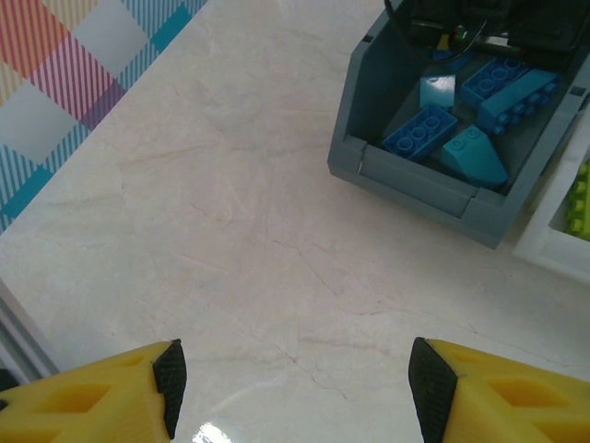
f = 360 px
What's the camera depth reading for the white bin at (553,245)?
A. 12 centimeters B. 25 centimeters
B. 25 centimeters
what is distance of the spot at (122,339) to the camera
A. 108 centimeters B. 53 centimeters C. 75 centimeters D. 37 centimeters
D. 37 centimeters
Check whether the distance from the camera to the grey-blue bin at (416,180) is below 70 centimeters.
A. Yes B. No
A. Yes
How far is the green brick at (580,198) from where the picture was taken?
A. 9 centimeters B. 27 centimeters C. 5 centimeters D. 16 centimeters
B. 27 centimeters
Tell me: the spot at (253,21) or the spot at (333,236), which is nearer the camera?
A. the spot at (253,21) B. the spot at (333,236)
B. the spot at (333,236)
Tell me how far it is between the green brick at (580,198) and the grey-blue bin at (416,180).
A. 6 centimeters B. 24 centimeters C. 12 centimeters
C. 12 centimeters
